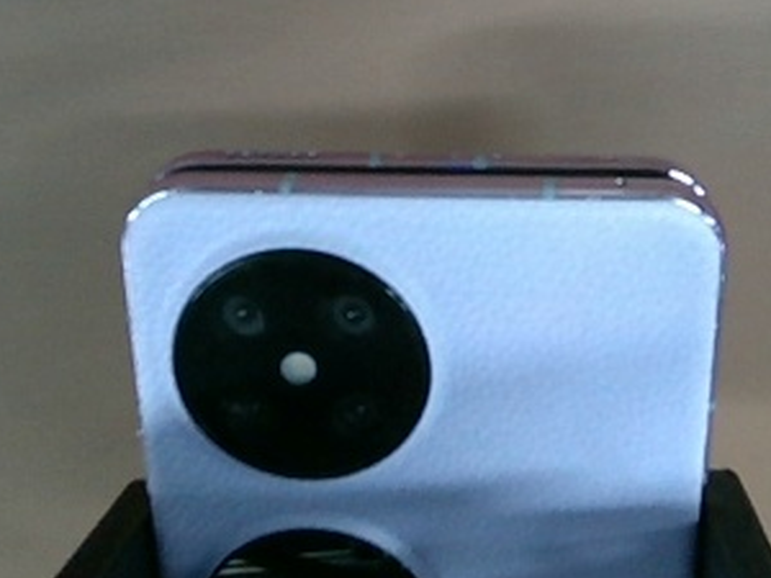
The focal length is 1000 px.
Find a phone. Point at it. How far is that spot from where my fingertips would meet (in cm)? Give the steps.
Where the fingertips would meet: pixel (433, 504), depth ≈ 16.4 cm
Phone: pixel (427, 371), depth ≈ 12.1 cm
Ahead = object depth − fingertip depth = 12.1 − 16.4 = -4.3 cm
Right of the fingertips ≈ 0.2 cm
Down from the fingertips ≈ -3.2 cm
Straight-line distance = √(ahead² + right² + down²) = √((-4.3)² + 0.2² + (-3.2)²) = 5.4 cm
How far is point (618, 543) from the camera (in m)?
0.129
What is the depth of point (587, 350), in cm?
12.1
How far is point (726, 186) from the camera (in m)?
0.199
